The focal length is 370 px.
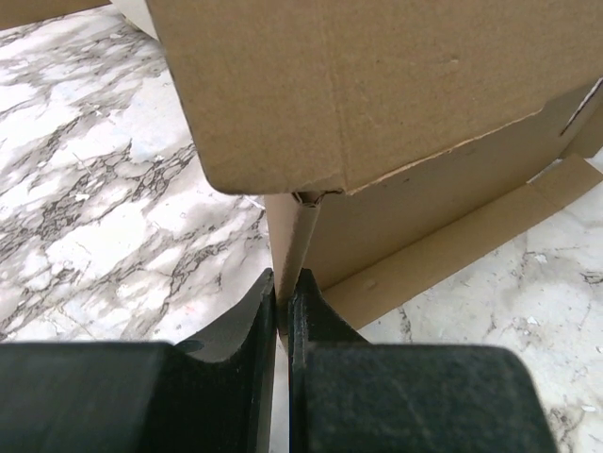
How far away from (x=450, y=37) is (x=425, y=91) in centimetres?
1.1

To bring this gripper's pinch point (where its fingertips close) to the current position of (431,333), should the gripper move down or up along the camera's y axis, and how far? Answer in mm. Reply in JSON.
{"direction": "down", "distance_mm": 35}

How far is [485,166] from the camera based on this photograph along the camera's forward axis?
0.196 m

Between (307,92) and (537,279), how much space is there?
0.209m

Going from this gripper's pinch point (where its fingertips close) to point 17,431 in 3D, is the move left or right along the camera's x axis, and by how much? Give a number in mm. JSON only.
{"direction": "left", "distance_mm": 16}

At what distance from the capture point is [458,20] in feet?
0.229

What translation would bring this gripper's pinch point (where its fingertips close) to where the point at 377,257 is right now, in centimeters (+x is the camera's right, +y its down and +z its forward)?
(4.8, -0.4, 5.9)

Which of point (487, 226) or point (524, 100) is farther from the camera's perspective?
point (487, 226)

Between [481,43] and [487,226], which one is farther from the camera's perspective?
[487,226]

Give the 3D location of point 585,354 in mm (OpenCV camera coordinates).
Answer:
(145, 63, 189)

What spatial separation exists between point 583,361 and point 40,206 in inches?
12.76

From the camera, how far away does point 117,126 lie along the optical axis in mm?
277

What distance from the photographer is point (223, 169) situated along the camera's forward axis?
61mm

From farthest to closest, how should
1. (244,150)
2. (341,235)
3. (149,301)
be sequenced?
(149,301), (341,235), (244,150)

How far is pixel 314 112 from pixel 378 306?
15.4 centimetres

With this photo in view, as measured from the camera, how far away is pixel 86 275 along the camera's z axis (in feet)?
0.675

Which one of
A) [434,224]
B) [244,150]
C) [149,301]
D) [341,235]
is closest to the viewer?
[244,150]

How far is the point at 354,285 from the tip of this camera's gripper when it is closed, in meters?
0.068

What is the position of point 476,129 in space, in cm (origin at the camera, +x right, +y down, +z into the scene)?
(3.5, -2.1, 7.6)

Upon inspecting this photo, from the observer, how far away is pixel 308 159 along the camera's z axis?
0.210 feet

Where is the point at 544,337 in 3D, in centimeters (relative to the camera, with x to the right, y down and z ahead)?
(12.6, 5.6, 19.3)

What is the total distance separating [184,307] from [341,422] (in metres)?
0.182

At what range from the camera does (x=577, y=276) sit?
215mm

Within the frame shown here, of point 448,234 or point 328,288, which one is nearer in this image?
point 328,288

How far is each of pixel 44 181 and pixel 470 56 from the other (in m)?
0.269

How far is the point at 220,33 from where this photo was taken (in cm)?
5.5

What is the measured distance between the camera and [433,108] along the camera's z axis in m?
0.071
